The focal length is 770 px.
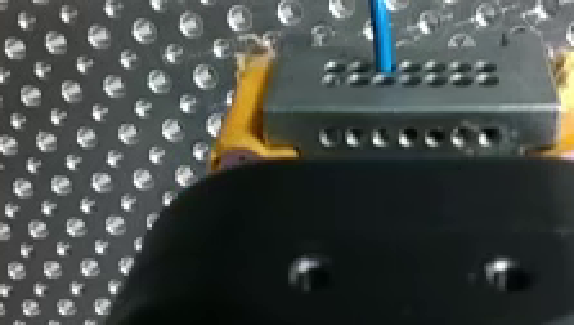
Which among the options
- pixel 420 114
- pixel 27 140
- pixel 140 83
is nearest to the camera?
pixel 420 114

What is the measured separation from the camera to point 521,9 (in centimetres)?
24.7

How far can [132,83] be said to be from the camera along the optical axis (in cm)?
31.4

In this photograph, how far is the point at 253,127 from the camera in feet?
0.387

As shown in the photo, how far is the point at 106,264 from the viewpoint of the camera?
356 mm

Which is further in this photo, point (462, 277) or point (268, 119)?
point (268, 119)

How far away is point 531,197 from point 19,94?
290 millimetres

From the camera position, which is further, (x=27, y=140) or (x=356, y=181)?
(x=27, y=140)

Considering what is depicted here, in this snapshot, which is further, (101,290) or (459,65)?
(101,290)

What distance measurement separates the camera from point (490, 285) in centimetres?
7.2

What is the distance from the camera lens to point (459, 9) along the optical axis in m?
0.255

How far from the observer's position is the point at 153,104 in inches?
12.38

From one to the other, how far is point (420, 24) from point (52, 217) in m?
0.189

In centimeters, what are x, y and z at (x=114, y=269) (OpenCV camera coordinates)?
(-7.5, 4.7, 35.7)

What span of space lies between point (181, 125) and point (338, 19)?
81 mm

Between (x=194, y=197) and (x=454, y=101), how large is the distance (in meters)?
0.042

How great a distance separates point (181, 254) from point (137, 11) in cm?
23.2

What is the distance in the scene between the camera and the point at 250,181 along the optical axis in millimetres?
89

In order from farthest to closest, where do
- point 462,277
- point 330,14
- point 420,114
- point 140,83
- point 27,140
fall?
point 27,140 → point 140,83 → point 330,14 → point 420,114 → point 462,277

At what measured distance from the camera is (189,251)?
0.269 feet

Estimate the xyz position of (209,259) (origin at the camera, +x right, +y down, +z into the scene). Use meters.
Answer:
(-0.008, 0.010, 0.080)

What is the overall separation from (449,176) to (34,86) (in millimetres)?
276

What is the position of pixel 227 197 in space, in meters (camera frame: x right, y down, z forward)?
(-0.007, 0.004, 0.088)
